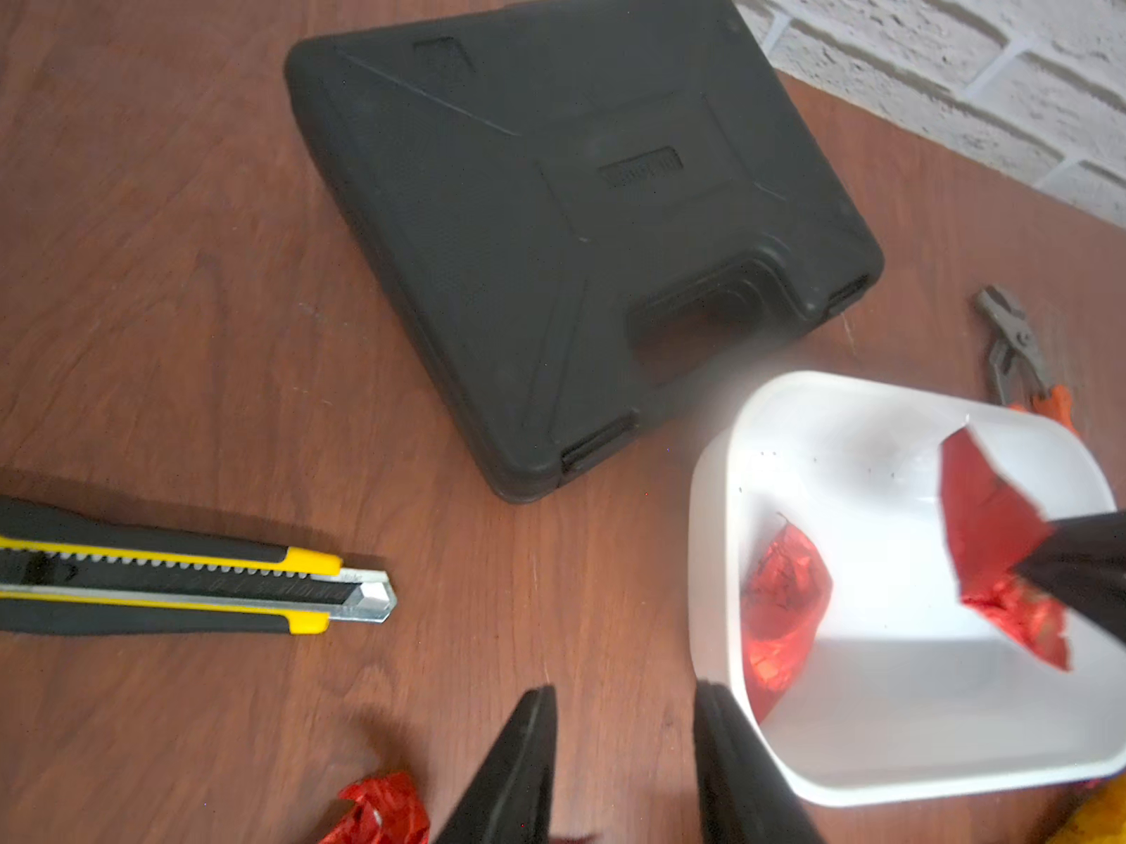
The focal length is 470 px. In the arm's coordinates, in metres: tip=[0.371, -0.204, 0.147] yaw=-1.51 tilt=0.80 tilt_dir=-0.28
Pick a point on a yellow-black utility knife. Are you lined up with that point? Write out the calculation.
Yellow-black utility knife: pixel (177, 582)
Going straight down, the gripper lands at: (535, 629)
Error right in the picture ≈ -0.134 m
Error up in the picture ≈ 0.020 m
Picture right, in the arm's axes = (cos(yaw), sin(yaw)) = (cos(-1.51), sin(-1.51)) = (0.061, -0.998)
Picture up, in the arm's axes = (-sin(yaw), cos(yaw)) = (0.998, 0.061)
Move = error right * picture right + error up * picture up = -0.134 * (0.061, -0.998) + 0.020 * (0.998, 0.061) = (0.012, 0.135) m
Goal = tip + move = (0.371, -0.204) + (0.012, 0.135) = (0.383, -0.069) m
Length of the move = sqrt(0.012^2 + 0.135^2) = 0.136 m
Lined up (within 0.02 m)? 0.136 >= 0.02, so no
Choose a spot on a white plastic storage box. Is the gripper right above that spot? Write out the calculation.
White plastic storage box: pixel (918, 710)
Going straight down, the gripper lands at: (535, 629)
Error right in the picture ≈ 0.213 m
Error up in the picture ≈ -0.046 m
Picture right, in the arm's axes = (cos(yaw), sin(yaw)) = (cos(-1.51), sin(-1.51)) = (0.061, -0.998)
Picture up, in the arm's axes = (-sin(yaw), cos(yaw)) = (0.998, 0.061)
Move = error right * picture right + error up * picture up = 0.213 * (0.061, -0.998) + (-0.046) * (0.998, 0.061) = (-0.033, -0.215) m
Goal = tip + move = (0.371, -0.204) + (-0.033, -0.215) = (0.338, -0.419) m
Length of the move = sqrt((-0.033)^2 + (-0.215)^2) = 0.218 m
Lined up (within 0.02 m)? 0.218 >= 0.02, so no
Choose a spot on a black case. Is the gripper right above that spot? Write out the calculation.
Black case: pixel (599, 209)
Going straight down, the gripper lands at: (535, 629)
Error right in the picture ≈ 0.010 m
Error up in the picture ≈ 0.167 m
Picture right, in the arm's axes = (cos(yaw), sin(yaw)) = (cos(-1.51), sin(-1.51)) = (0.061, -0.998)
Picture up, in the arm's axes = (-sin(yaw), cos(yaw)) = (0.998, 0.061)
Move = error right * picture right + error up * picture up = 0.010 * (0.061, -0.998) + 0.167 * (0.998, 0.061) = (0.167, 0.000) m
Goal = tip + move = (0.371, -0.204) + (0.167, 0.000) = (0.538, -0.204) m
Length of the move = sqrt(0.167^2 + 0.000^2) = 0.167 m
Lined up (within 0.02 m)? 0.167 >= 0.02, so no
